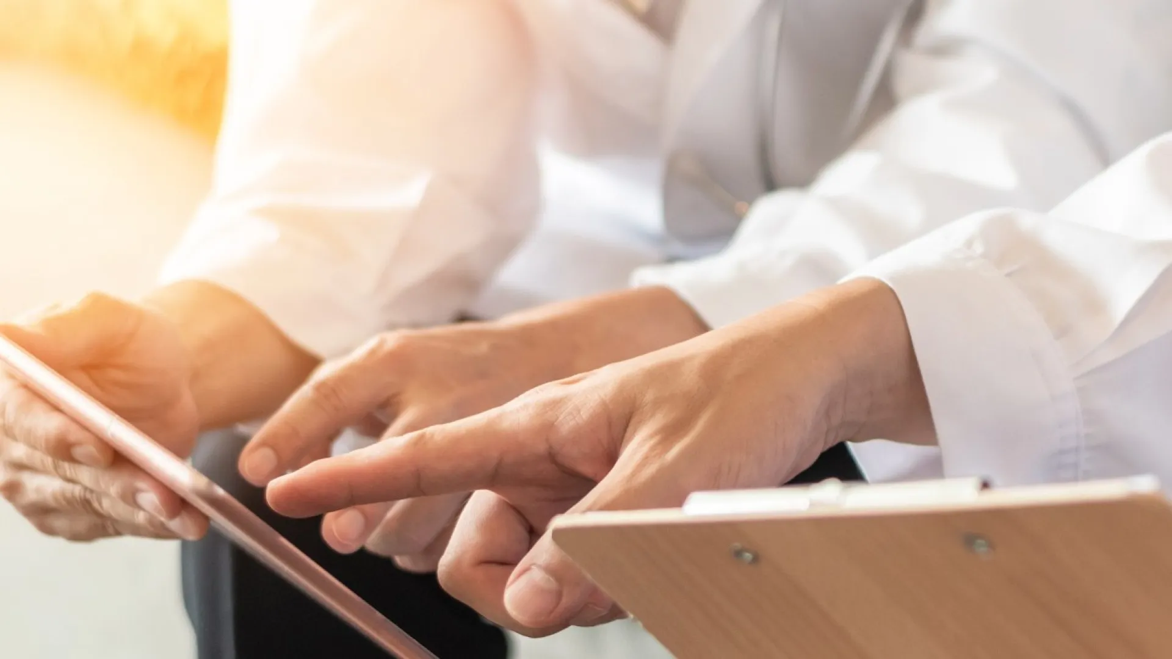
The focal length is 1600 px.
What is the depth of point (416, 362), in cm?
82.1
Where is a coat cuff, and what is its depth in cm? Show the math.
Pixel: (982, 372)
Edge pixels: (917, 243), (1039, 482)
Size in pixels = sqrt((1039 - 917)^2 + (482 - 243)^2) = 268 px
Physical size ≈ 11.3 cm
Distance from the camera = focal length * physical size / size in pixels = 1600 * 11.3 / 268 = 67.5 cm
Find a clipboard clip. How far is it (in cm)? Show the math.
Pixel: (834, 497)
Edge pixels: (683, 504), (988, 488)
Size in pixels = sqrt((988 - 683)^2 + (504 - 488)^2) = 305 px
Physical size ≈ 8.7 cm
Distance from the camera = focal length * physical size / size in pixels = 1600 * 8.7 / 305 = 45.6 cm
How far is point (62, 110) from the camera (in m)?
0.968
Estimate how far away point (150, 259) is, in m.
0.999
